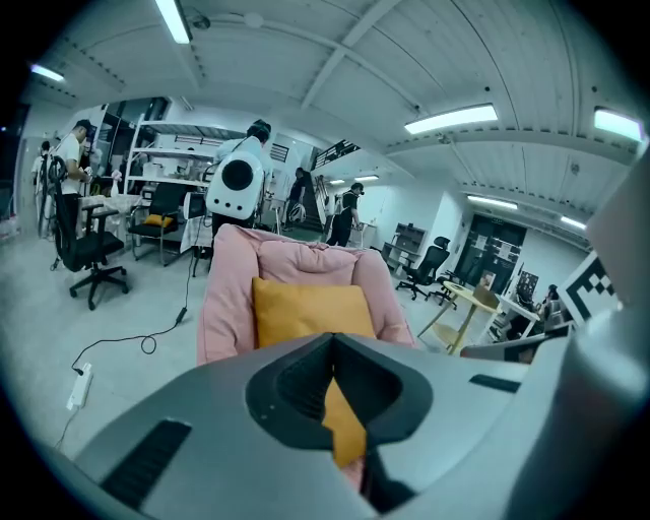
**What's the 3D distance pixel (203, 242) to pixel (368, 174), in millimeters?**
That's roughly 4895 mm.

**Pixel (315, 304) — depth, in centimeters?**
Pixel (315, 304) sits about 38.4 cm away.

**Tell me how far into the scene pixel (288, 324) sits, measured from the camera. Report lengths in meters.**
Its depth is about 0.315 m.

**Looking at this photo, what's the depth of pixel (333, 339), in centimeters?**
It's about 9.9 cm away.

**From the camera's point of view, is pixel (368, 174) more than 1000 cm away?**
No.

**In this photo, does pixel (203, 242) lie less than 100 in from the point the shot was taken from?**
Yes.

